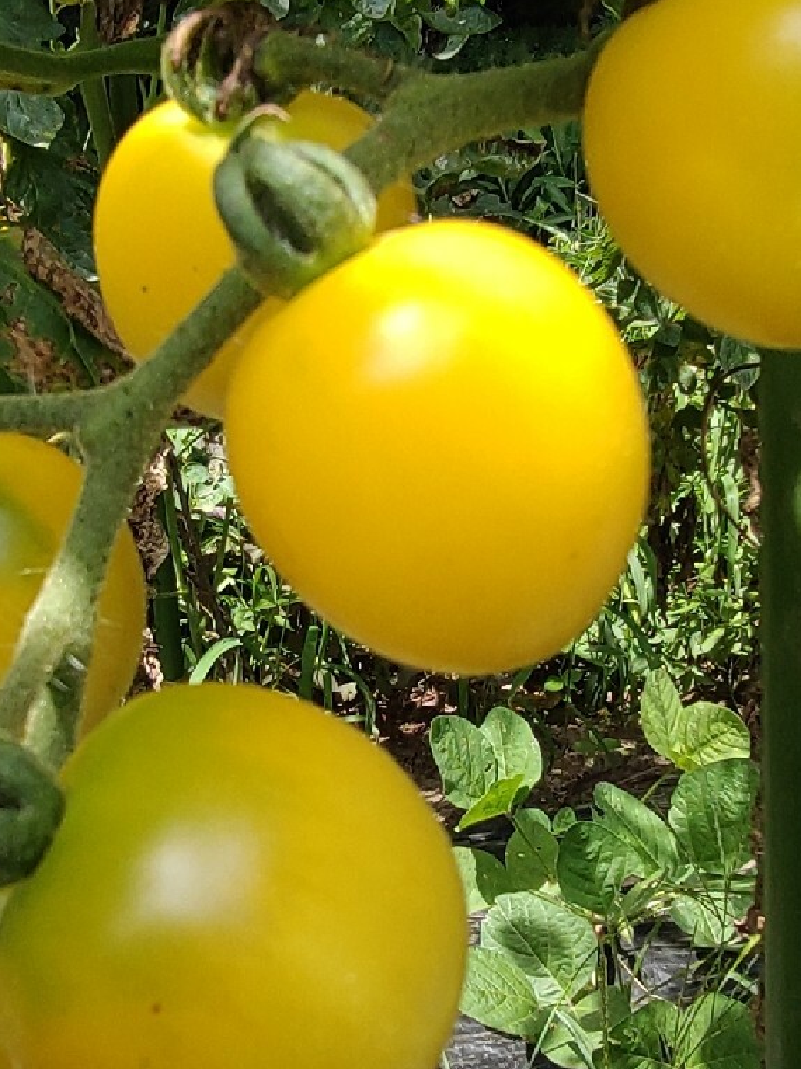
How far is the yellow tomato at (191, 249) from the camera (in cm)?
15.5
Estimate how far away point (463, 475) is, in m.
0.11
